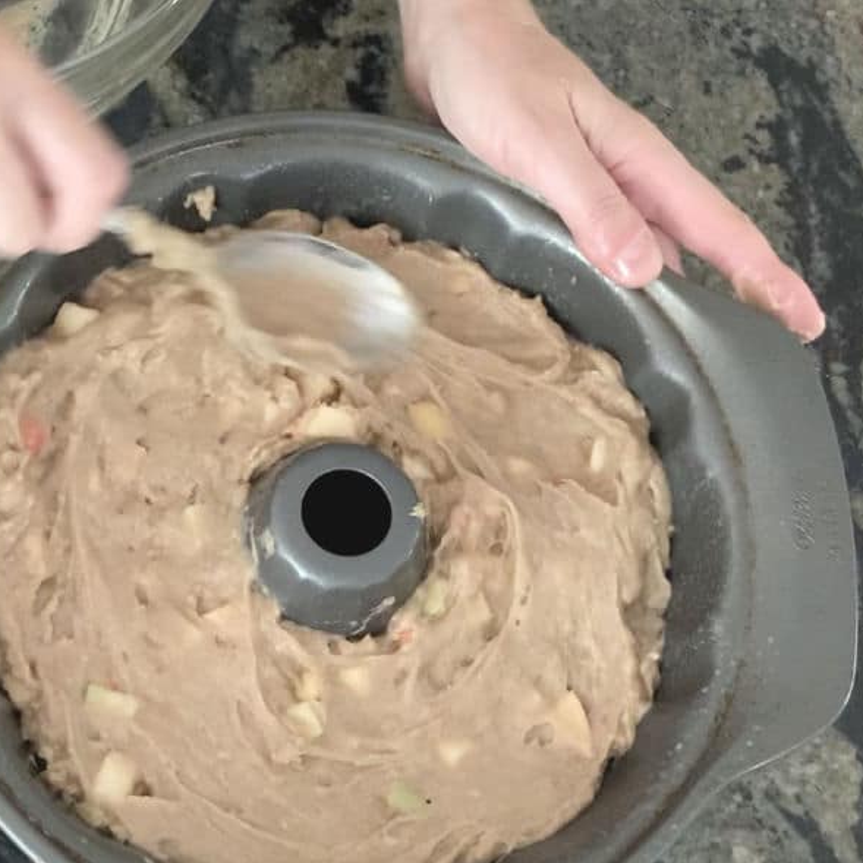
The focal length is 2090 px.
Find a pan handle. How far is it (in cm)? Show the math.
Location: (778, 526)
Edges: (752, 311), (805, 737)
Apparent span = √((805 − 752)² + (737 − 311)²) = 429 px
Real span ≈ 12.9 cm
Depth = focal length × real span / apparent span = 2090 × 12.9 / 429 = 62.8 cm
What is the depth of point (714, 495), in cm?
64.0
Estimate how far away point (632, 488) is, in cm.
65.5
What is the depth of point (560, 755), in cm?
62.9
